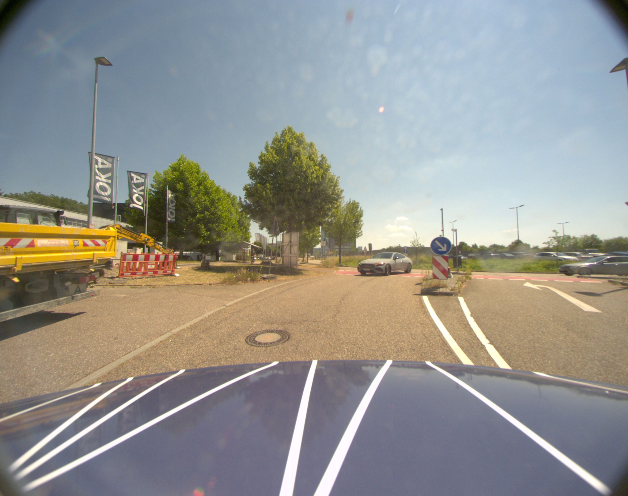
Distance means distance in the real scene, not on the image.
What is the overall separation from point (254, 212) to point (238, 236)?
13952 millimetres

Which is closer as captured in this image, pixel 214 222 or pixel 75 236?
pixel 75 236

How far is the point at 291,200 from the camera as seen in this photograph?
1338cm

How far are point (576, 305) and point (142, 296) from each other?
13.3 metres

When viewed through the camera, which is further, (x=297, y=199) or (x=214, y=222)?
(x=214, y=222)

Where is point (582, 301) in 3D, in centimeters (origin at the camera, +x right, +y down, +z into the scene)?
(878, 166, 724)

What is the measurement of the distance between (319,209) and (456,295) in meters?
9.19

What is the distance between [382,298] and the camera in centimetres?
782

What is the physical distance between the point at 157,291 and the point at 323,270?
1342cm

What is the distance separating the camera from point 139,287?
8.06 metres

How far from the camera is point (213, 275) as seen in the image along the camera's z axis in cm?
1188

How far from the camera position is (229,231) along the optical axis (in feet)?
84.0

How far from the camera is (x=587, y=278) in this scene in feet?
49.2

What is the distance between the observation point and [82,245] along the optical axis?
439 cm

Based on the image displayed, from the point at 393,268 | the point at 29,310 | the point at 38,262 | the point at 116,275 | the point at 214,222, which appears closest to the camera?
the point at 38,262

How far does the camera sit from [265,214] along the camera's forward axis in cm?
1452

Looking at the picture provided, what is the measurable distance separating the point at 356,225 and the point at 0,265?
29.5m

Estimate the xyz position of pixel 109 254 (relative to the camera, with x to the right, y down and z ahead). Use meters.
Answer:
(-4.62, 0.08, 4.95)

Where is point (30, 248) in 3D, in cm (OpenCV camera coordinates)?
(-451, -3, 350)

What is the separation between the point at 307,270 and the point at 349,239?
43.2 ft

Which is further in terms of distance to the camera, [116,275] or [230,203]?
[230,203]

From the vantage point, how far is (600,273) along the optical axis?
14.8 meters

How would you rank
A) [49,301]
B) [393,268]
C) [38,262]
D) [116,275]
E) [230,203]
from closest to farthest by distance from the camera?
[38,262]
[49,301]
[116,275]
[393,268]
[230,203]
